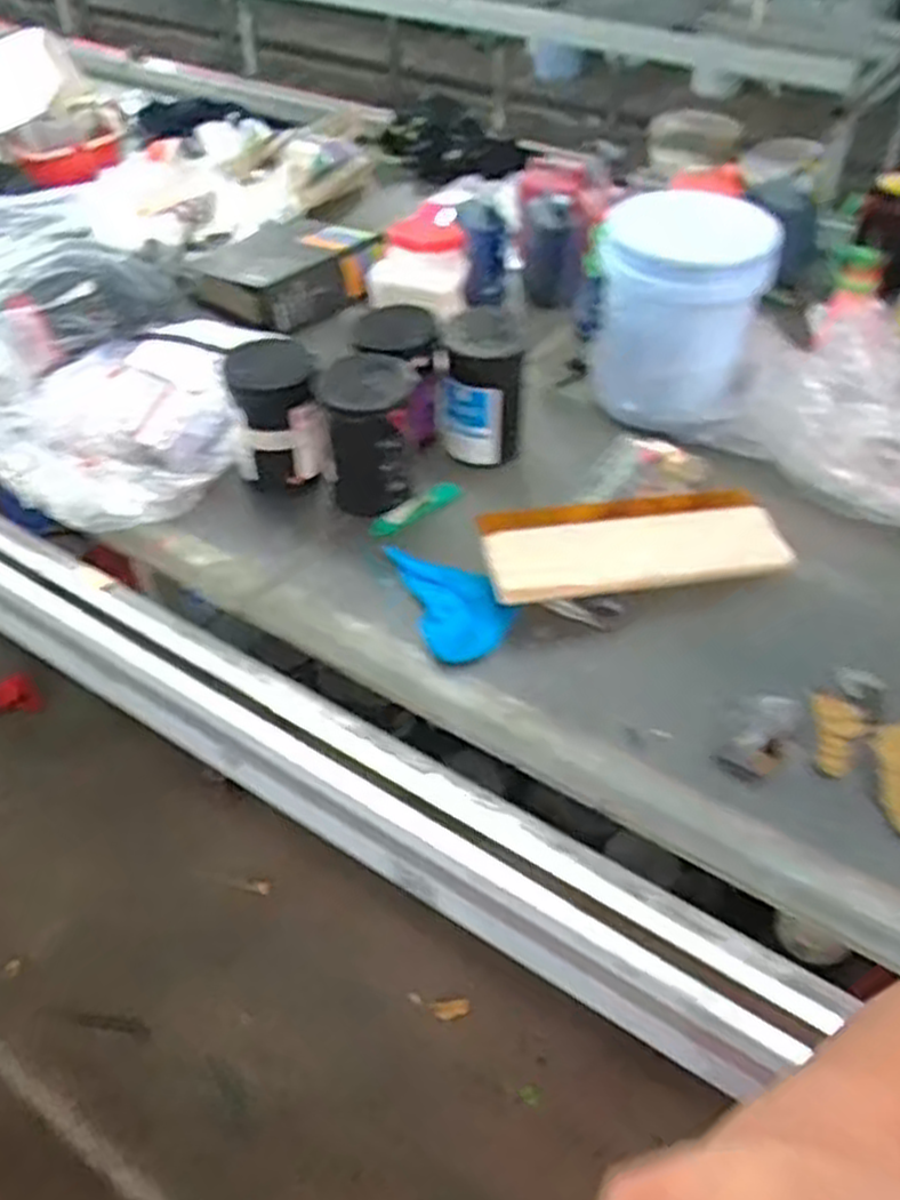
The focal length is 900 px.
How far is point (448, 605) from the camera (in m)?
0.955
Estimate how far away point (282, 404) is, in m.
1.008
